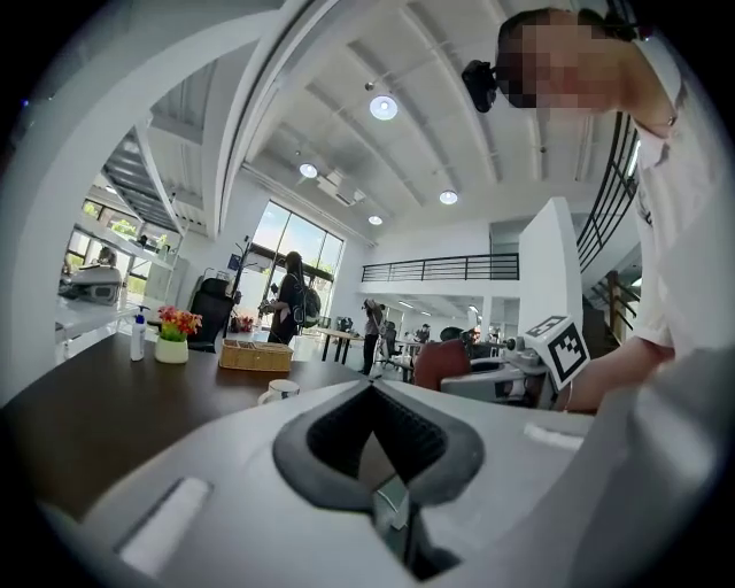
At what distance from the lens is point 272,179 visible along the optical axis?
487.5 centimetres

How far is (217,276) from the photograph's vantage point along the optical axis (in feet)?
14.126

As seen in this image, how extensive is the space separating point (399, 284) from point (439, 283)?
1.670 meters

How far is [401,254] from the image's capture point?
273.74 inches

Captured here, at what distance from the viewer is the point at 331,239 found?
24.469ft

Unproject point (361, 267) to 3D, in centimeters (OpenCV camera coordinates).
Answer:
(-33.4, -130.4, 820.0)

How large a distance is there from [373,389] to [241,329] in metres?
5.952

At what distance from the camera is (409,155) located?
14.613 ft

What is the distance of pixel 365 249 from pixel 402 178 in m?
3.786

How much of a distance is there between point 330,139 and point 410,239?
4613 mm

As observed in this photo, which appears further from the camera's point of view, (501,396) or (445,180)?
(445,180)

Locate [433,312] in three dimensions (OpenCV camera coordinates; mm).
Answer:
(2515, 722, 6421)

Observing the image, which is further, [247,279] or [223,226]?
[247,279]

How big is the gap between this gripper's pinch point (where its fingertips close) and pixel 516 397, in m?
0.186

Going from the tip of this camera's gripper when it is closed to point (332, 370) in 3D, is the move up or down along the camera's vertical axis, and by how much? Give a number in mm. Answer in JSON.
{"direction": "down", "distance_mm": 383}

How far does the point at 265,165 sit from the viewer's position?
4701 mm

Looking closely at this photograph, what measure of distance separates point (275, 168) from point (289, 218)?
197.3 cm

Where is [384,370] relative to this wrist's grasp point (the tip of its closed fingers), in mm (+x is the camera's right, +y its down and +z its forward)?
(371, 1756, 3798)

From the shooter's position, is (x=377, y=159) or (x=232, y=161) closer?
(x=232, y=161)

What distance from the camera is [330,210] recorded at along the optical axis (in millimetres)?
6597

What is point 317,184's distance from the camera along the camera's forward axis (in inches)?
239.01

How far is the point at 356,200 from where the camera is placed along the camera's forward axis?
6020 millimetres

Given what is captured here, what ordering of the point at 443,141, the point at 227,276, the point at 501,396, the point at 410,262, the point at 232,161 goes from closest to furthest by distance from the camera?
the point at 501,396
the point at 232,161
the point at 443,141
the point at 227,276
the point at 410,262

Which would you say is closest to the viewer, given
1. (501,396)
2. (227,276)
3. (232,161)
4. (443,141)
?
(501,396)

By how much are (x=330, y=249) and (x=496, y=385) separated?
25.541 ft

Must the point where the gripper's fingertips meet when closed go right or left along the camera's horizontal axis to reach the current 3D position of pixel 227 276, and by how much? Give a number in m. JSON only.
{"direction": "left", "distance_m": 4.427}

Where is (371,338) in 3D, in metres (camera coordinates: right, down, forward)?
(0.065, 0.863, 3.333)
